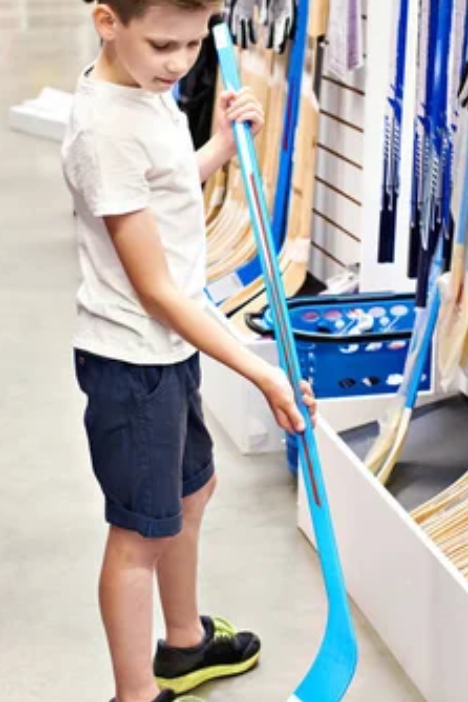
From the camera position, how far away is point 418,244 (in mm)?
3861

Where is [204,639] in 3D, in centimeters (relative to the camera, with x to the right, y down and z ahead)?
(-5, 52, 278)

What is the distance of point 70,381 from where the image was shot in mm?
4429

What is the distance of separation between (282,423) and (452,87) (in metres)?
1.38

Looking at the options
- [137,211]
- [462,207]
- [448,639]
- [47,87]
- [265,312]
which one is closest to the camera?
[137,211]

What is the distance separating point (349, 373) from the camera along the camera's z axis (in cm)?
359

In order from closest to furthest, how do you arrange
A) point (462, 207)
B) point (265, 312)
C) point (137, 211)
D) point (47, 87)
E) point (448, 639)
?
point (137, 211), point (448, 639), point (462, 207), point (265, 312), point (47, 87)

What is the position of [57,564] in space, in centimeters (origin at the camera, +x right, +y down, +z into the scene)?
(-37, 45, 326)

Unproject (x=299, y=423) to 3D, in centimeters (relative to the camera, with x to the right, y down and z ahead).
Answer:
(9, 10, 223)

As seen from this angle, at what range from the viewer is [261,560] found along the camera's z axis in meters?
3.28

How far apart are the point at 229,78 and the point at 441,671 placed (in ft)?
3.48

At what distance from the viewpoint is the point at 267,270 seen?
2.25 metres

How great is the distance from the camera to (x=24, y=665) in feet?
9.34

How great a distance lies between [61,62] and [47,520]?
818 centimetres

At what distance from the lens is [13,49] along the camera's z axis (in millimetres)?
11917

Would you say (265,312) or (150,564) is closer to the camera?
(150,564)

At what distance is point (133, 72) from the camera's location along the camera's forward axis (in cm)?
214

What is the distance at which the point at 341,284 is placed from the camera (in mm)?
4351

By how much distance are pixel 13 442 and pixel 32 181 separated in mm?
3424

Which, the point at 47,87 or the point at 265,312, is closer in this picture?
the point at 265,312

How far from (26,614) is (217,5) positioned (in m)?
1.40

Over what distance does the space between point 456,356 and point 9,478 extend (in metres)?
1.12
